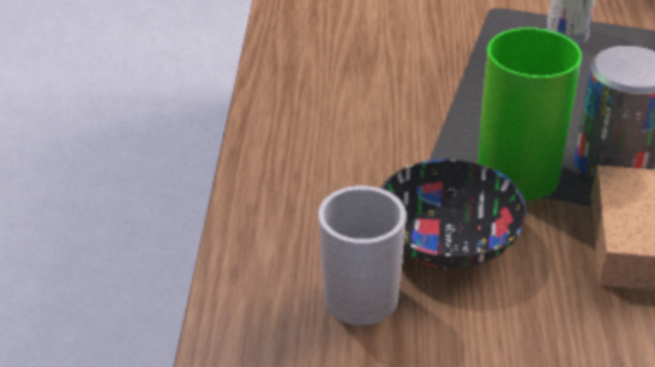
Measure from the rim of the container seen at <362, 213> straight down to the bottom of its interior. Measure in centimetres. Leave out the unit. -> 8.5
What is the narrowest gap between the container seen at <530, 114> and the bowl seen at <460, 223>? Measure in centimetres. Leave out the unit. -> 1.3
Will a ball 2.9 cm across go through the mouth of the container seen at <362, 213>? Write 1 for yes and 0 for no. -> 1
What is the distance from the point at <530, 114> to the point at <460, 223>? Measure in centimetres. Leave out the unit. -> 11.3
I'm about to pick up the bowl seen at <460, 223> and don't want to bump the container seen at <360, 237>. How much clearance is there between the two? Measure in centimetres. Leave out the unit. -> 1.0
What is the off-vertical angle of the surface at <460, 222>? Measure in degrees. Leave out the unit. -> 90
